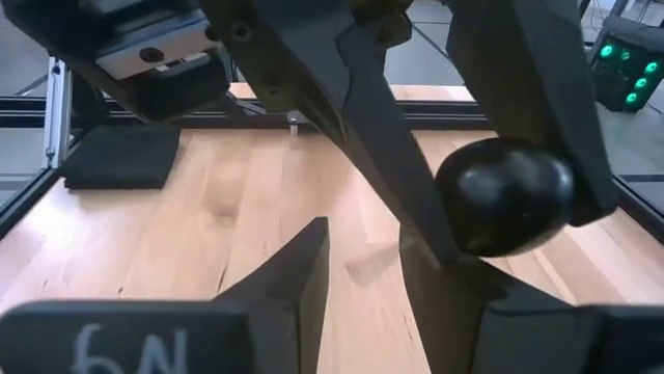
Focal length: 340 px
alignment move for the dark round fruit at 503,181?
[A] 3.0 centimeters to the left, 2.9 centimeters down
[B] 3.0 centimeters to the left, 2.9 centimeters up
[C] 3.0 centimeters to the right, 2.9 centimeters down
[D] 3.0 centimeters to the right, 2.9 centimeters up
D
